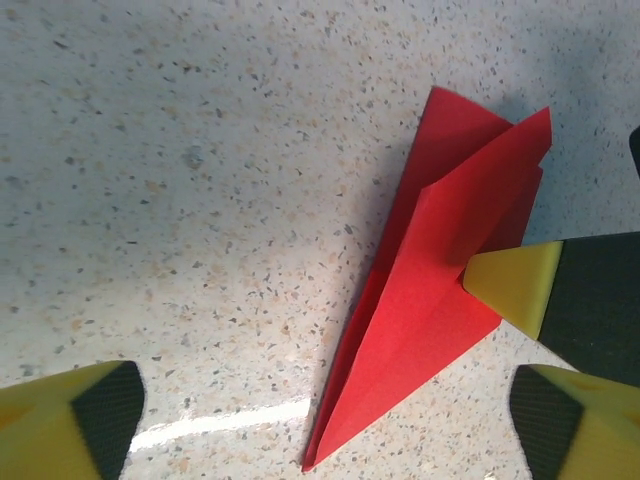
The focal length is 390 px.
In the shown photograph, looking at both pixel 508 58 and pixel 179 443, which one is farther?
pixel 508 58

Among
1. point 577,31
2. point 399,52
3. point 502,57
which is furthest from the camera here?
point 577,31

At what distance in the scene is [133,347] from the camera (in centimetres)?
14.1

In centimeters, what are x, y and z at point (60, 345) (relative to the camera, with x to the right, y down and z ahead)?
(-8.8, 3.6, 13.1)

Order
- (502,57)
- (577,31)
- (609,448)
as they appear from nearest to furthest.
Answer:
(609,448)
(502,57)
(577,31)

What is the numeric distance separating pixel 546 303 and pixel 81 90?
175 mm

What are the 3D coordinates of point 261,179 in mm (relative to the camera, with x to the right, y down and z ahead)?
(-24, -24, 158)

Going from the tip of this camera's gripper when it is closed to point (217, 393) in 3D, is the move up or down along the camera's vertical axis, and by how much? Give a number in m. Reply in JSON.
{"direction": "down", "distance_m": 0.027}

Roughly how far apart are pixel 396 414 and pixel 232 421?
84 mm

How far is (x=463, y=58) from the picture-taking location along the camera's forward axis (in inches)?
7.91

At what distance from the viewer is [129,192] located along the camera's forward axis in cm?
13.8

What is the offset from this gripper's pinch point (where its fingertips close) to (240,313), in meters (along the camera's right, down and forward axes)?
(-0.033, -0.004, 0.064)

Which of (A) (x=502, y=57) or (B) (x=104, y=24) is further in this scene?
(A) (x=502, y=57)

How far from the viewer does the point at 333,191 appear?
0.172 metres

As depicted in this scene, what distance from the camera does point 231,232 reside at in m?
0.154

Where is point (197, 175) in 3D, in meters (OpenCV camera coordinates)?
(-0.046, -0.024, 0.147)

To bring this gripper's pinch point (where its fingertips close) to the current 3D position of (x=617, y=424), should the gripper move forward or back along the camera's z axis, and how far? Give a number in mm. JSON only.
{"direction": "back", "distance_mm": 29}

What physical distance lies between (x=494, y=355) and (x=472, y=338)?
0.025 metres

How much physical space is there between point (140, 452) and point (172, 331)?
4.6 cm

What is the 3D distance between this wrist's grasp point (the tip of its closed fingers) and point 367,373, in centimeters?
9.4

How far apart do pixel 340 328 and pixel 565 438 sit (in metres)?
0.111

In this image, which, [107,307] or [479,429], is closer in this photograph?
[107,307]

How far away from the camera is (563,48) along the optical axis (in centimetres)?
23.4

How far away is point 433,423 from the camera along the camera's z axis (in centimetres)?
20.5

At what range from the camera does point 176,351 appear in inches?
5.81

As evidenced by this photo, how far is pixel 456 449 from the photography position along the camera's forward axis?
0.700 ft

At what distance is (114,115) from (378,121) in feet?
0.360
